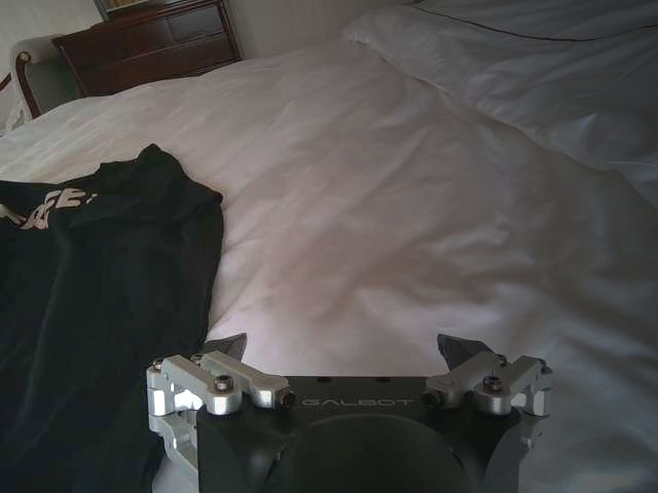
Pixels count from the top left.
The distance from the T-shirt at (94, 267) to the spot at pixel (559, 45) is 66.2 cm.
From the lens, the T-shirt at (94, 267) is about 42.2 cm away.
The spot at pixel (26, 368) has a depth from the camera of 32.3 cm.
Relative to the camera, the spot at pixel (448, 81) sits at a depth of 65.0 cm.
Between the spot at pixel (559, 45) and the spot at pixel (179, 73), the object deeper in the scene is the spot at pixel (179, 73).
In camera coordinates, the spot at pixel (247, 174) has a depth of 55.1 cm.
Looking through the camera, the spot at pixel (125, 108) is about 114.5 cm away.
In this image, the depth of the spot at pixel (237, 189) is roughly 51.5 cm.
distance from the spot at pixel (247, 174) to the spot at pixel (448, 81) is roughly 36.3 cm
